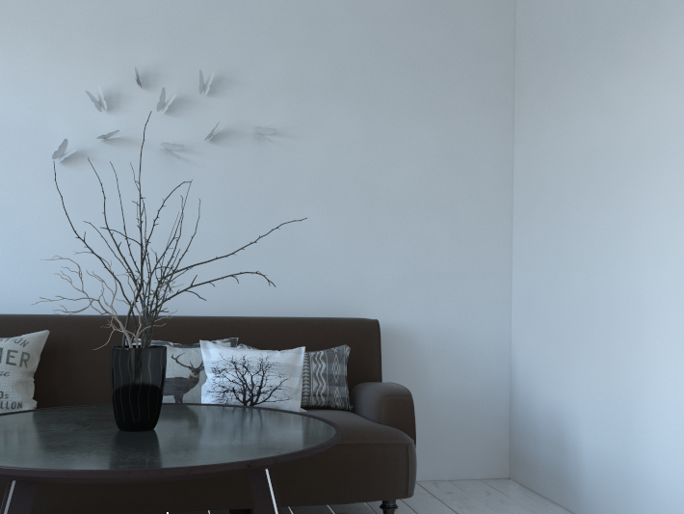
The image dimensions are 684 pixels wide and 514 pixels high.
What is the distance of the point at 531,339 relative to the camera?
166 inches

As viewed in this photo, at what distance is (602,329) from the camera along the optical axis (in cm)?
353

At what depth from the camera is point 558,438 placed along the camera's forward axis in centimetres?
390

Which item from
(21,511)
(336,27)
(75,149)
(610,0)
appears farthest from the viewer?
(336,27)

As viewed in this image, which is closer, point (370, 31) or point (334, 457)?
point (334, 457)

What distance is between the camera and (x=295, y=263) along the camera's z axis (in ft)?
13.9

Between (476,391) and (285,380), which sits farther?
(476,391)

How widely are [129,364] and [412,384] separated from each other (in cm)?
193

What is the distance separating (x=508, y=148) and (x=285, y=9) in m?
1.35

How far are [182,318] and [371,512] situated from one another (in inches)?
47.6

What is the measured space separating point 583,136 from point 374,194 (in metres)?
1.10

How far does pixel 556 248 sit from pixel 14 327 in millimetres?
2448

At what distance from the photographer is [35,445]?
2524 millimetres

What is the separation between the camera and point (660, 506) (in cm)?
308

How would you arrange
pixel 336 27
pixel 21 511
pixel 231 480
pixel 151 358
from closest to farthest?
pixel 21 511 < pixel 151 358 < pixel 231 480 < pixel 336 27

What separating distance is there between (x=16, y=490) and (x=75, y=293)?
5.77ft

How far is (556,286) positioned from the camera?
397cm

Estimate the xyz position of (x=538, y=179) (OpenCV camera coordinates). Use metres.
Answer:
(0.97, -0.38, 4.20)

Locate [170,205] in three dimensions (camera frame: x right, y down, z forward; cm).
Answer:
(-82, -24, 413)

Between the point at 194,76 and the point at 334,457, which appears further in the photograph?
the point at 194,76

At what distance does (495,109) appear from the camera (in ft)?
14.7

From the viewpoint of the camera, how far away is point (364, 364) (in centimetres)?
401

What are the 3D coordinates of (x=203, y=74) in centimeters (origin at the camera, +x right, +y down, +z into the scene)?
(-67, -88, 418)
